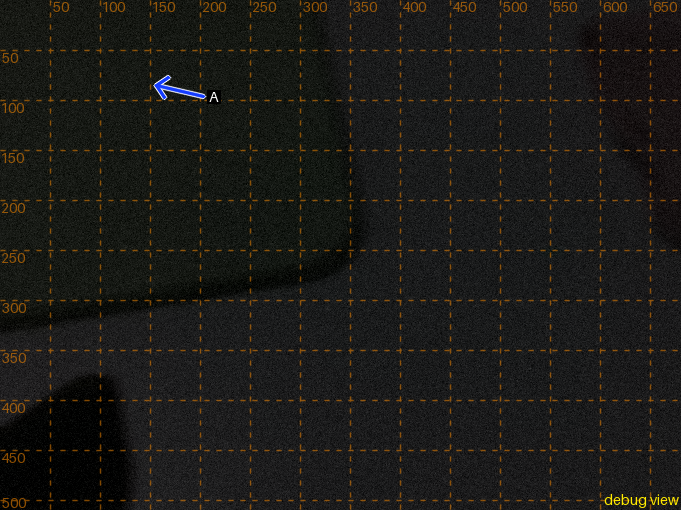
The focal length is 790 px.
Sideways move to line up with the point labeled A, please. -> 6.1 in to the left
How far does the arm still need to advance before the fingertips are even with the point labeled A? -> 13.8 in
